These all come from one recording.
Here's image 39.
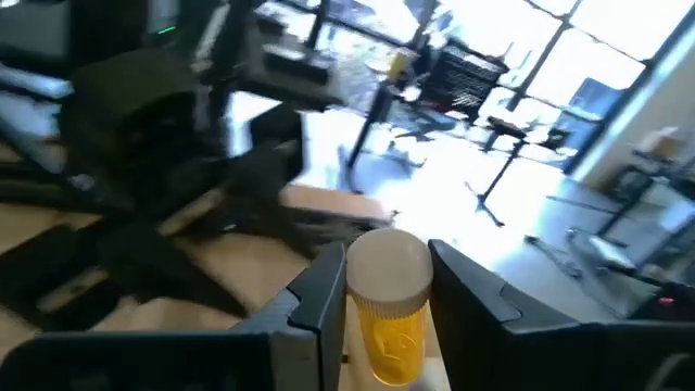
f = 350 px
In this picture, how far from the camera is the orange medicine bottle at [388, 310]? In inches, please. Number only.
3.7

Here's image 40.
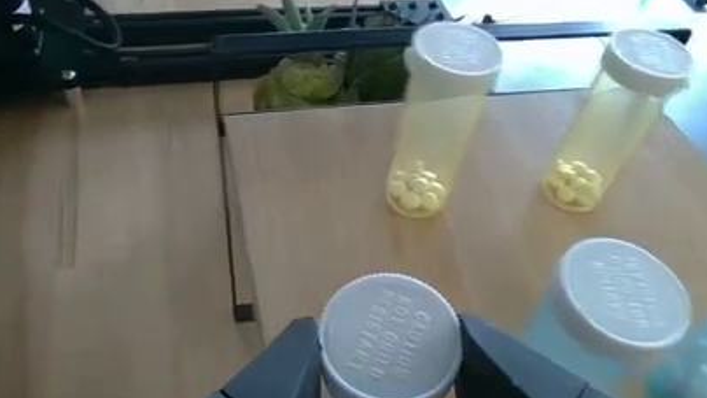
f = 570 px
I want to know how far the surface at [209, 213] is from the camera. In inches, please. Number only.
14.9

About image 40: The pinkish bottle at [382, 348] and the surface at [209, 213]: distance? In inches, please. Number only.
11.9

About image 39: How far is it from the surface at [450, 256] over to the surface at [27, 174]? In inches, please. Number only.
25.0

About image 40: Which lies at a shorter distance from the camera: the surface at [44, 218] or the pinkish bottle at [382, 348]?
pinkish bottle at [382, 348]

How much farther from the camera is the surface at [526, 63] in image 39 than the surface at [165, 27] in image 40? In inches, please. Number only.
128.7

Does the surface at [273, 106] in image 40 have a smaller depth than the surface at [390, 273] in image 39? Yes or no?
no

